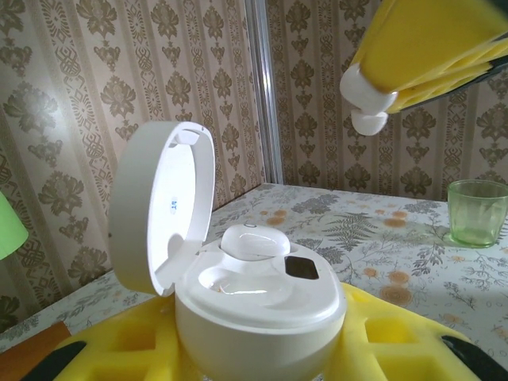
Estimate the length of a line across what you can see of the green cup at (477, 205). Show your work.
Actual span ≈ 10.9 cm
Endpoints: (477, 179), (477, 246)
Span in the image = 246 - 179 = 67 px
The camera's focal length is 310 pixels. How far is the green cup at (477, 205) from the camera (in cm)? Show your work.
Distance from the camera = focal length * actual span / span in the image = 310 * 10.9 / 67 = 50.4 cm
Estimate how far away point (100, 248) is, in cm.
55.7
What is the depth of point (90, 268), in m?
0.54
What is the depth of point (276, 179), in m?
0.95
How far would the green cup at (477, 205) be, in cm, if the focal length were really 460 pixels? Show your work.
Distance from the camera = focal length * actual span / span in the image = 460 * 10.9 / 67 = 74.8 cm
